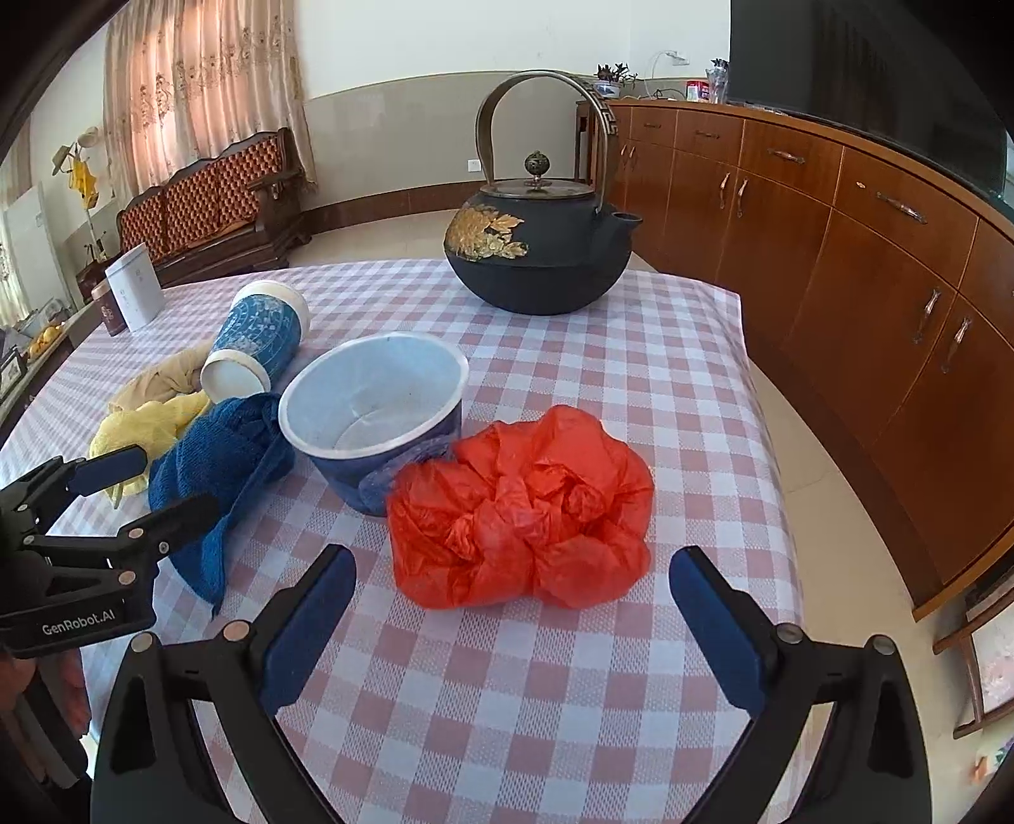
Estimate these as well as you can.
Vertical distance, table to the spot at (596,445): 5.3 centimeters
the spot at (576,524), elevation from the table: 4.1 centimeters
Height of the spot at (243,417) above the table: 3.7 centimeters
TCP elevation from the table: 2.8 centimeters
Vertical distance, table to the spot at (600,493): 4.7 centimeters
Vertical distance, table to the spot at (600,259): 5.6 centimeters
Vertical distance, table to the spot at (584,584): 2.7 centimeters
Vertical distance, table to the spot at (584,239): 6.9 centimeters
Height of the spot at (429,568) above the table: 3.2 centimeters
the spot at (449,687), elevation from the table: 0.0 centimeters
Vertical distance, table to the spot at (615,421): 0.0 centimeters
